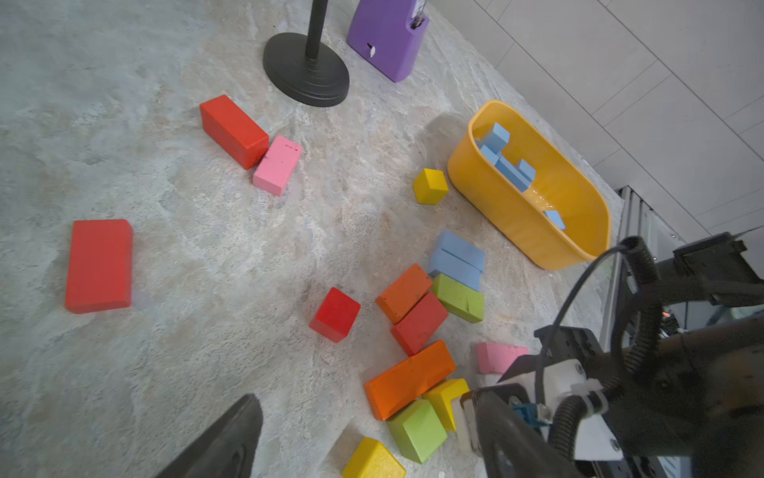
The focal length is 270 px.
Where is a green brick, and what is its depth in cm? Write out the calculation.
Pixel: (462, 301)
Endpoints: (433, 286), (484, 312)
Size in pixels = √((484 - 433)² + (312 - 286)²) = 57 px
True size ≈ 6.3 cm
Distance from the camera = focal length × true size / size in pixels = 270 × 6.3 / 57 = 29.8 cm
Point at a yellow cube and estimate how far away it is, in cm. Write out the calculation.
Pixel: (431, 188)
Endpoints: (414, 191), (445, 181)
Size in pixels = √((445 - 414)² + (191 - 181)²) = 33 px
True size ≈ 3.8 cm
Distance from the camera = focal length × true size / size in pixels = 270 × 3.8 / 33 = 31.1 cm
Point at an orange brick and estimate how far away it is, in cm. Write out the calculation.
Pixel: (418, 374)
Endpoints: (370, 404), (451, 356)
Size in pixels = √((451 - 370)² + (404 - 356)²) = 94 px
True size ≈ 8.5 cm
Distance from the camera = focal length × true size / size in pixels = 270 × 8.5 / 94 = 24.4 cm
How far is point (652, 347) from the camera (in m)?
0.147
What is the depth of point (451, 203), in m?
0.356
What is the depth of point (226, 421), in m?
0.077
